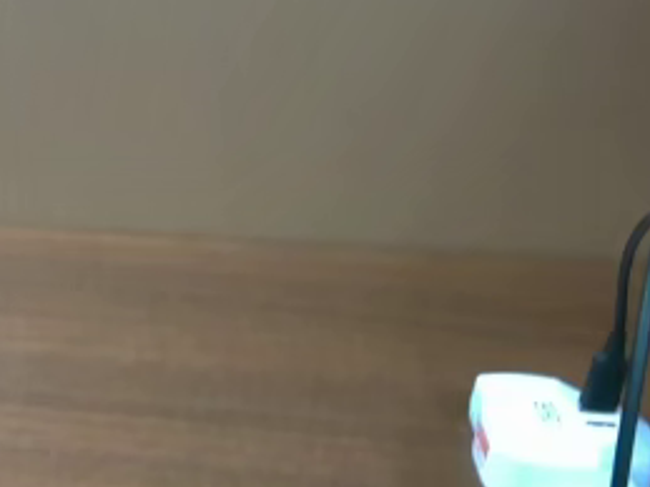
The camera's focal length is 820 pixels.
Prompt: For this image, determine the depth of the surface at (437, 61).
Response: About 598 millimetres from the camera.

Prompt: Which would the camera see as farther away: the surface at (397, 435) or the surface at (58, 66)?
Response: The surface at (58, 66) lies farther out.

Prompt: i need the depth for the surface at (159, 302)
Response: Somewhere near 534 millimetres.

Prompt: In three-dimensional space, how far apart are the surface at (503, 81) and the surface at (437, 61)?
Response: Around 50 millimetres.

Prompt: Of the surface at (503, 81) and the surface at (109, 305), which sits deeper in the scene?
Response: The surface at (503, 81) sits farther back.

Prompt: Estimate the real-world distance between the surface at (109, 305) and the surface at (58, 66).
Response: Around 185 millimetres, point to point.

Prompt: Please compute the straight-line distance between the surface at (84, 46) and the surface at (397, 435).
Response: I'd say 351 millimetres.

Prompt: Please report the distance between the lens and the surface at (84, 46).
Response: Depth: 572 millimetres.

